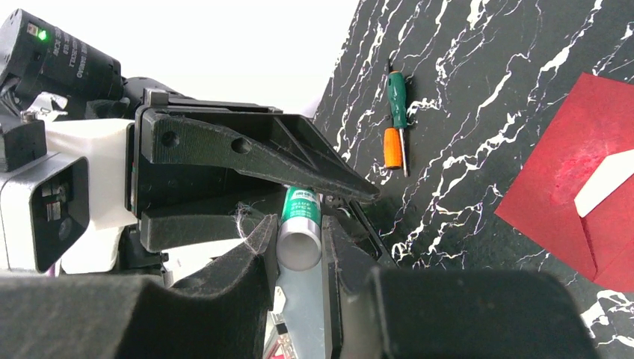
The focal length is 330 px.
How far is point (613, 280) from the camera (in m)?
0.287
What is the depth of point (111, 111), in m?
0.197
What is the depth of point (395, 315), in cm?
3.8
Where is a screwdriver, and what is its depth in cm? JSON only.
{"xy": [397, 93], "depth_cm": 49.2}
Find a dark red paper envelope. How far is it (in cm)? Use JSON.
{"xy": [588, 134], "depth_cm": 29.9}
